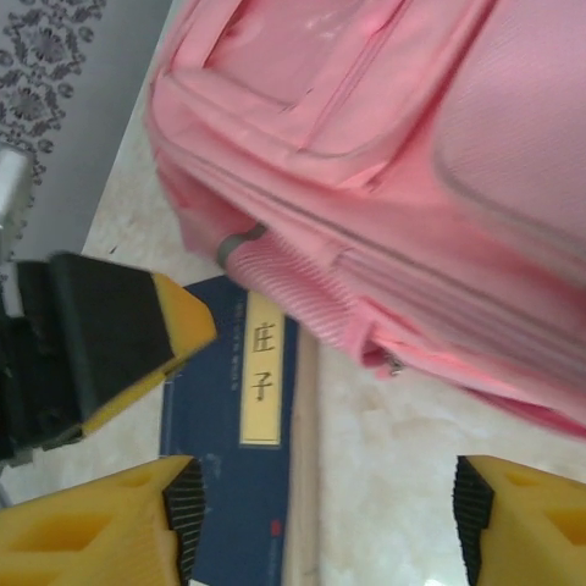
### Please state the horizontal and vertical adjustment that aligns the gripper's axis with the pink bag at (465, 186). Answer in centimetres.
The gripper should go 4.5 cm right and 3.8 cm up.

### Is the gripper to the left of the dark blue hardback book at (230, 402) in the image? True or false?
False

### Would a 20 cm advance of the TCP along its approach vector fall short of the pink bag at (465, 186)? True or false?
False

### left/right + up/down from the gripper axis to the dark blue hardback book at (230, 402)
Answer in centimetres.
It's 5.9 cm left and 11.3 cm down.

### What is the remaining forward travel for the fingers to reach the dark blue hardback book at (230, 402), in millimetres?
Approximately 169 mm.

